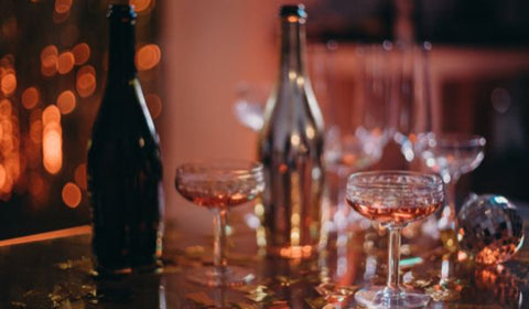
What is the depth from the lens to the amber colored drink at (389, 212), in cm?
125.7
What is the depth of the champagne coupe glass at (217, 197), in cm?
135.9
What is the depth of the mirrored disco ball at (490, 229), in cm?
138.8
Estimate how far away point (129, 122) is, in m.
1.40
